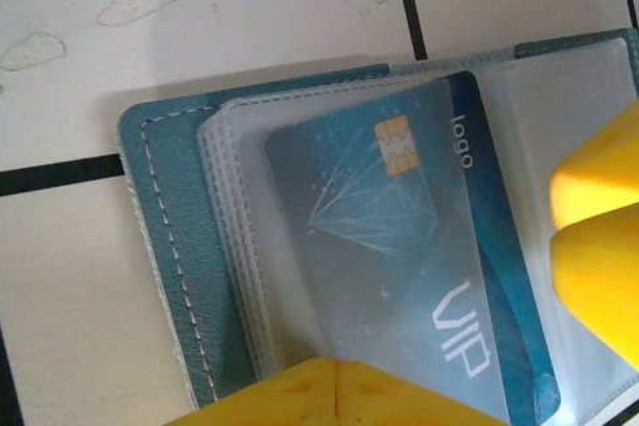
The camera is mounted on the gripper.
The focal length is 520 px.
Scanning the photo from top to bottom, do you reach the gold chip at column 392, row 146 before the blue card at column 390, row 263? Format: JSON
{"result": "yes"}
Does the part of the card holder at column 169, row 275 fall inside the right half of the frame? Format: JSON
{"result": "no"}
